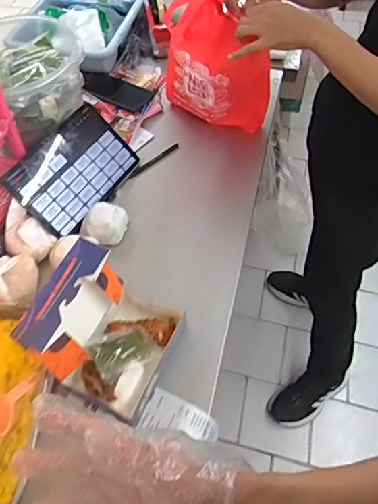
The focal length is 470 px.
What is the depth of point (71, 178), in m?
0.898
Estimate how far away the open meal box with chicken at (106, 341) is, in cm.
67.5
